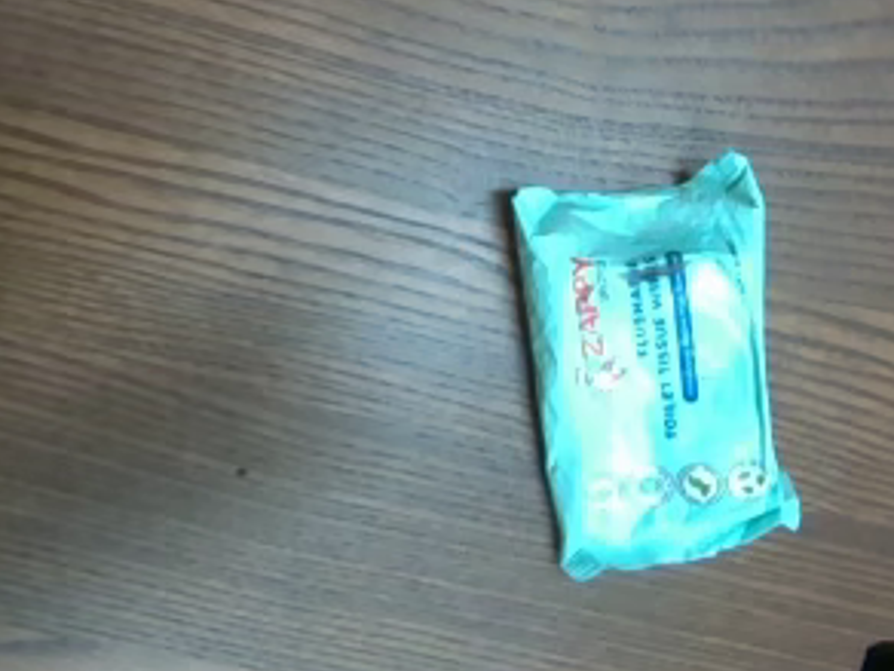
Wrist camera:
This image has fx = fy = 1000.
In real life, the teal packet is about 120 millimeters long.
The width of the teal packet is 71 millimeters.
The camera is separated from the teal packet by 310 millimeters.
